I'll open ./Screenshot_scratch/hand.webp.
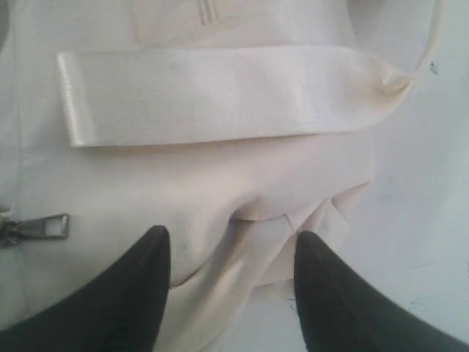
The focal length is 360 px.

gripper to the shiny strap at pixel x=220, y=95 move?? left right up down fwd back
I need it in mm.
Left 4 mm, then up 47 mm, then forward 37 mm

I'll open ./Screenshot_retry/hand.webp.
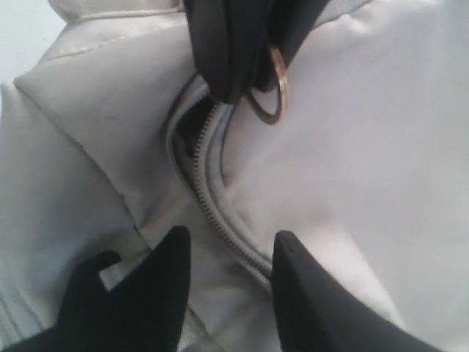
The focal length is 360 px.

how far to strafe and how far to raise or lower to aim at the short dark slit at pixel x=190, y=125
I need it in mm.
Left 15 mm, then up 37 mm

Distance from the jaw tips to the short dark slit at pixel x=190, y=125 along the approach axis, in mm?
28 mm

